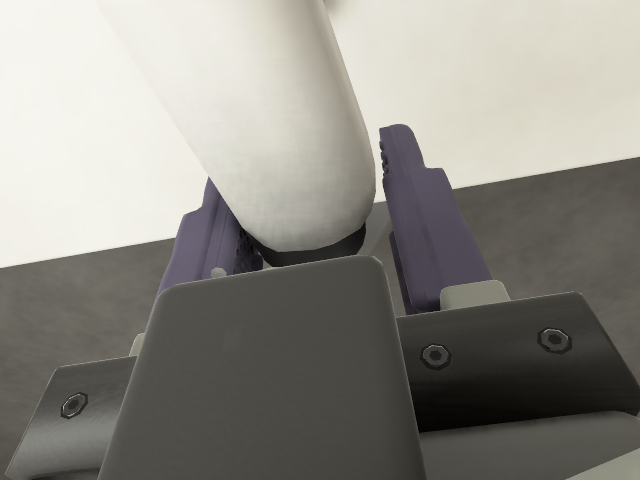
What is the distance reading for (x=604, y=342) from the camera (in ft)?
0.21

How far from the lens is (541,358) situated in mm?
64

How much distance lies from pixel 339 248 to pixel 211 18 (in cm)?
6.8

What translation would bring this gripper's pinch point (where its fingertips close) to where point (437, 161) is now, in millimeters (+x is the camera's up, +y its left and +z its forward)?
(63, -131, 325)

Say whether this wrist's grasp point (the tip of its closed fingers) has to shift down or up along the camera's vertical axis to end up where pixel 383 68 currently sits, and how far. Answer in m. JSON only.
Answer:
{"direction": "up", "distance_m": 0.139}

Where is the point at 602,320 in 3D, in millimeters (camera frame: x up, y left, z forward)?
(-351, -1232, 1901)

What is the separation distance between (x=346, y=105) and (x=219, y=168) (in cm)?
3.2

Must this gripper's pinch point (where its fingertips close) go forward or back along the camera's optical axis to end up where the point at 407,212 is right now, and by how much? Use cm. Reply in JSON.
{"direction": "back", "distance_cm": 4.7}

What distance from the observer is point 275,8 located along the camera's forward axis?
0.253 feet

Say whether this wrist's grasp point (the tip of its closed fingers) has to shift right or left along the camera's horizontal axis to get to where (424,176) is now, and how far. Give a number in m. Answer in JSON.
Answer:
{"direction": "right", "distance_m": 0.030}

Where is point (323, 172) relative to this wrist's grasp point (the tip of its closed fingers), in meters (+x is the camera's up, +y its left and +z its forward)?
(-0.008, -0.002, -0.059)

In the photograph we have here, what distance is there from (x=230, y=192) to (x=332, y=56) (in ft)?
0.12

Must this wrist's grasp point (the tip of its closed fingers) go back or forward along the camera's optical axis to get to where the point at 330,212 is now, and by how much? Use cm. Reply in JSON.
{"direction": "back", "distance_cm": 5.3}

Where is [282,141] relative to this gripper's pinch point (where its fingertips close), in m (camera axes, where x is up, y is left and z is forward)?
(-0.003, 0.006, -0.066)

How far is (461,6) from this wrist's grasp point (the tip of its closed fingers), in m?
0.31

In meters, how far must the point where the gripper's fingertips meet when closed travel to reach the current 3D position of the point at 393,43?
0.29

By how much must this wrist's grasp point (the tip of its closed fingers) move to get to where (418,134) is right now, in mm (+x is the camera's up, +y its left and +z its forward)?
(88, -105, 303)

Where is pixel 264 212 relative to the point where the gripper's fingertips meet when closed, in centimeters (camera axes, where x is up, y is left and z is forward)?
(-1.7, 1.2, -5.3)

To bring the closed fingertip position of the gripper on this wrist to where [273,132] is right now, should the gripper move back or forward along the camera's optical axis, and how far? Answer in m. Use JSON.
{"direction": "back", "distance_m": 0.068}

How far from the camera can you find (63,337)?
1.87 meters
